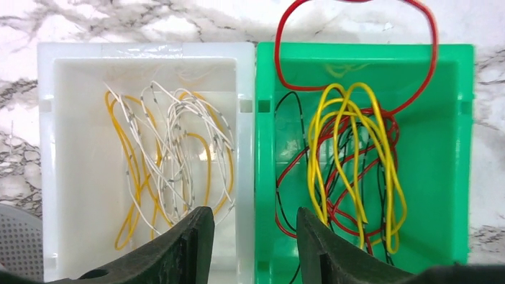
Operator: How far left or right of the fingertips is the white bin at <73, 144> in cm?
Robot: Left by 11.0 cm.
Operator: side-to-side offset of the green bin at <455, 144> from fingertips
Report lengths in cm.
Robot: Right by 11.2 cm.
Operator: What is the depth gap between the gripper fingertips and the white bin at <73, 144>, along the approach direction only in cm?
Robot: Around 5.2 cm.
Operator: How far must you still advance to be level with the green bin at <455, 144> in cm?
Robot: Around 4.3 cm.
